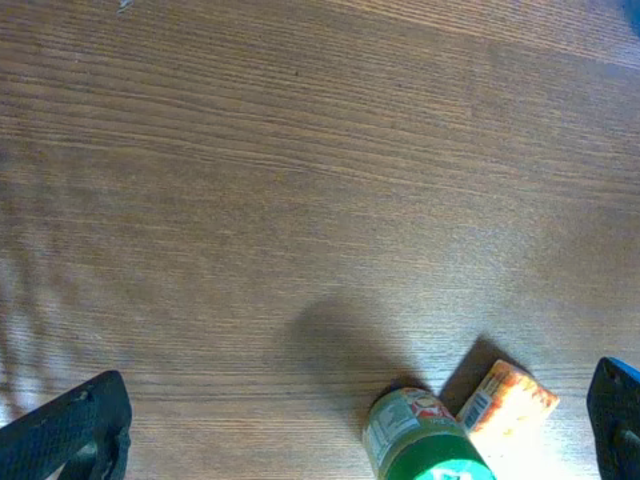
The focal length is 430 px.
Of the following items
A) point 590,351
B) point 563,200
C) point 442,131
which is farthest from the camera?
point 590,351

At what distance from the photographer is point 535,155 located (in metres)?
0.306

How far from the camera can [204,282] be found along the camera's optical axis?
29.0 centimetres

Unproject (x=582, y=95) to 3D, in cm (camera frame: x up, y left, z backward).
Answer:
(10.6, -19.2, -30.3)

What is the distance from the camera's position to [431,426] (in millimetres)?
271

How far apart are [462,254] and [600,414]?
24.0 cm

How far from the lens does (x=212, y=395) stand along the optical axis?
11.99 inches

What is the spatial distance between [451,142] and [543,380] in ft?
0.688

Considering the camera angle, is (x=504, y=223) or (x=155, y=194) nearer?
(x=155, y=194)

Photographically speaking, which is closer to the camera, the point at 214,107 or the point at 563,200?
the point at 214,107

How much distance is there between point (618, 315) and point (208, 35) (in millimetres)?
372

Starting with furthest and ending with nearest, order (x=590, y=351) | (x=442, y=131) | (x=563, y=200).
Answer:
(x=590, y=351), (x=563, y=200), (x=442, y=131)

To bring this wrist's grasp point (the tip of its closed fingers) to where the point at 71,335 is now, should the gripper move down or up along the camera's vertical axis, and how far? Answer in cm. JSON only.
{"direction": "down", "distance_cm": 2.7}

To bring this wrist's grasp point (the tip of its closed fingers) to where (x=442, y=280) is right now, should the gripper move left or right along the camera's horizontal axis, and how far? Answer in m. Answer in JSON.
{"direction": "right", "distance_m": 0.084}

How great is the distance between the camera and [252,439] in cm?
31.4

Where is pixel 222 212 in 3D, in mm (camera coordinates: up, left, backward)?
(18, 62, -284)

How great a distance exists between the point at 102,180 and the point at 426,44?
22.3cm

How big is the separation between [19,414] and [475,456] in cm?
28.9

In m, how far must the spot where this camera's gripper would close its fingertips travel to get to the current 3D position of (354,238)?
0.207

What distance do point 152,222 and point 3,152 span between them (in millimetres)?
89

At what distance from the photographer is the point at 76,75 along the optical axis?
25.9cm

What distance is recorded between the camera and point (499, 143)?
30.1cm

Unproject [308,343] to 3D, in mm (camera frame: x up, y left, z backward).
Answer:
(-73, 7, -307)

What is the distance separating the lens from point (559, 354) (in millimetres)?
338

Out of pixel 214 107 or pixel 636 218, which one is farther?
pixel 636 218

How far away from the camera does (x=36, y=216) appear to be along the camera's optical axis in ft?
0.884

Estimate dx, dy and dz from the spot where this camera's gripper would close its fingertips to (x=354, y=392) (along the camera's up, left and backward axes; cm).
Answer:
(-7.9, -2.0, -22.4)
